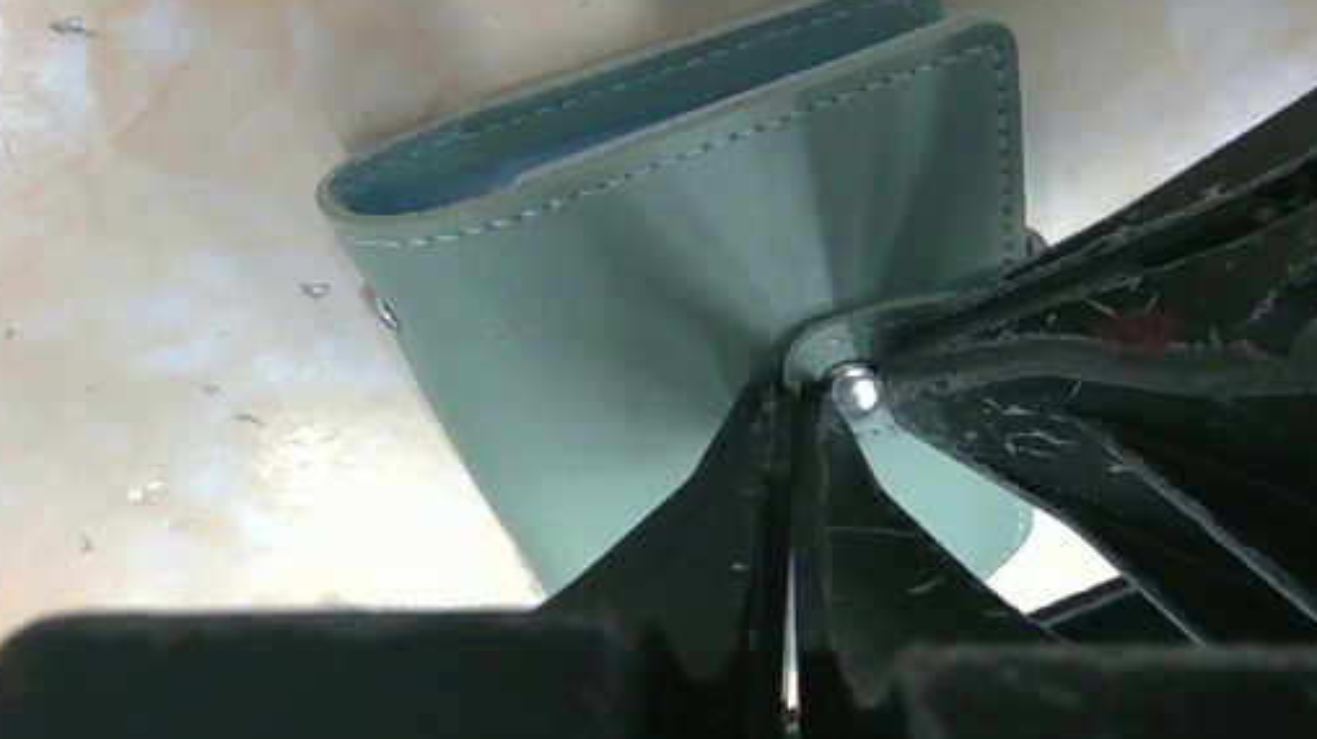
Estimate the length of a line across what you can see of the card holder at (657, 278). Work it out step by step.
Real size ~ 8.0 cm
Edge pixels: (424, 390), (1015, 66)
Apparent size = sqrt((1015 - 424)**2 + (390 - 66)**2) = 674 px
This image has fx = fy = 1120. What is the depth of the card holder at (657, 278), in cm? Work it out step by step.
Depth = focal length * real size / apparent size = 1120 * 8.0 / 674 = 13.3 cm
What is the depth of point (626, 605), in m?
0.08
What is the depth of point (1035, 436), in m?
0.12
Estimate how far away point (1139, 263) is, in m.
0.10
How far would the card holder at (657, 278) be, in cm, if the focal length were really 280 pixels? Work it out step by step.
Depth = focal length * real size / apparent size = 280 * 8.0 / 674 = 3.3 cm
